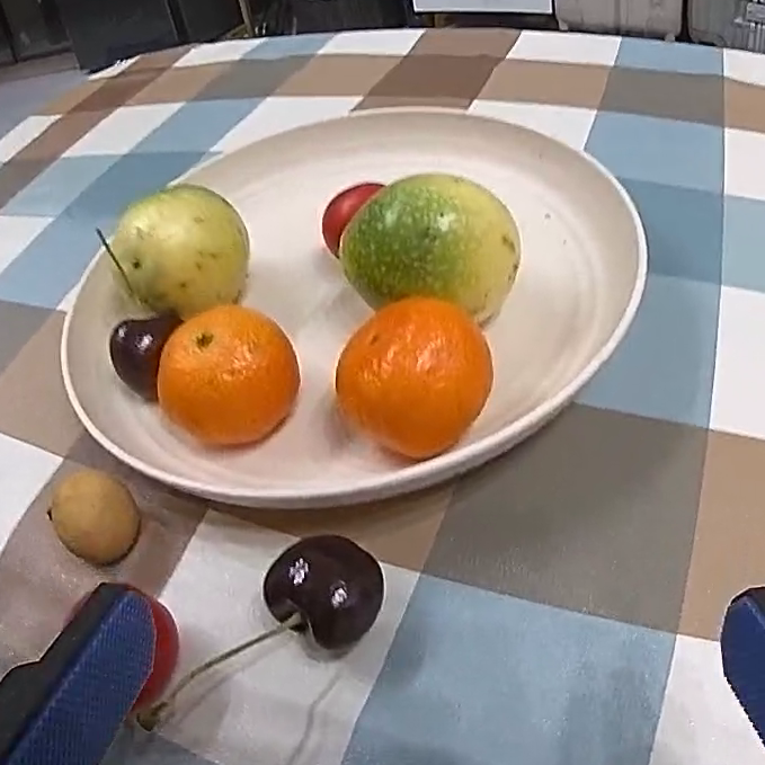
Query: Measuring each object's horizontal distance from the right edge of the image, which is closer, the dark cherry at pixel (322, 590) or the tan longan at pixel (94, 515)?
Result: the dark cherry
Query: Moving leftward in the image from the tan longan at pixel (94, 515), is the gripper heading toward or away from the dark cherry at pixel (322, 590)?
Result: away from
